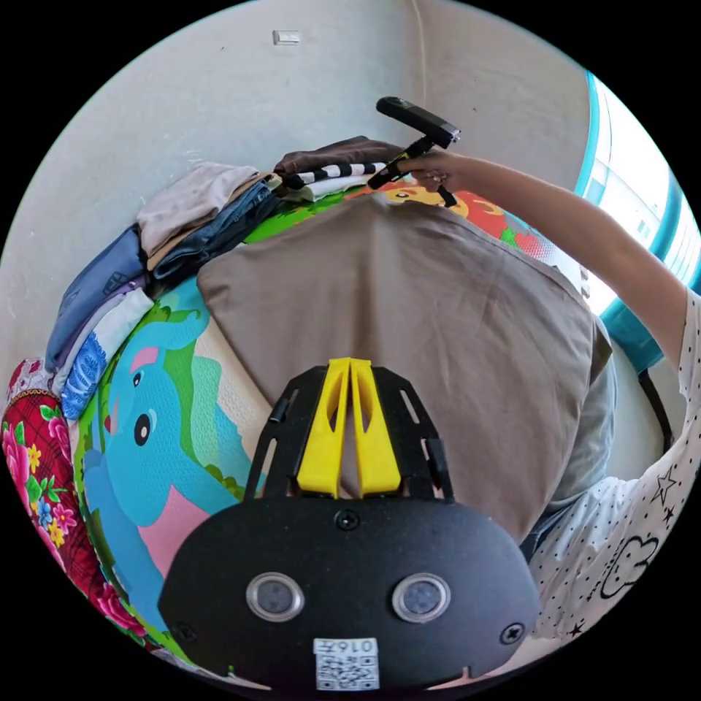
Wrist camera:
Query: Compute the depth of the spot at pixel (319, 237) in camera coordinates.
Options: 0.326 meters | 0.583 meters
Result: 0.326 meters
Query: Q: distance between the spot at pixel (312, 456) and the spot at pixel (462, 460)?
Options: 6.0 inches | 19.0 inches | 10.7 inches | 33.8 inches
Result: 6.0 inches
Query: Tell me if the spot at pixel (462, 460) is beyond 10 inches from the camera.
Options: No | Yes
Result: No
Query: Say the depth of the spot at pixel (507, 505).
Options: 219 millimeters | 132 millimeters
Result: 132 millimeters
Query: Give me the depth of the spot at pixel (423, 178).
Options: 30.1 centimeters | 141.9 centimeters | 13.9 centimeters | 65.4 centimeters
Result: 30.1 centimeters
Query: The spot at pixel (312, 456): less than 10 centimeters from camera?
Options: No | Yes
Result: Yes
